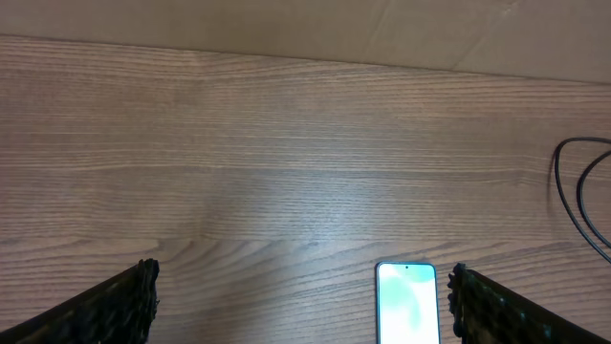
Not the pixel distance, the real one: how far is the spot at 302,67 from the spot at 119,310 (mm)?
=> 411 mm
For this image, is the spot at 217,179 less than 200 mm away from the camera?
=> No.
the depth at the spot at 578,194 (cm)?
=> 44.6 cm.
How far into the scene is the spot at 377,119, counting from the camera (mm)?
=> That's 437 mm.
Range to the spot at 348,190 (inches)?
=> Depth: 16.0 in.
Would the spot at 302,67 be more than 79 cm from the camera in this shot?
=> No.
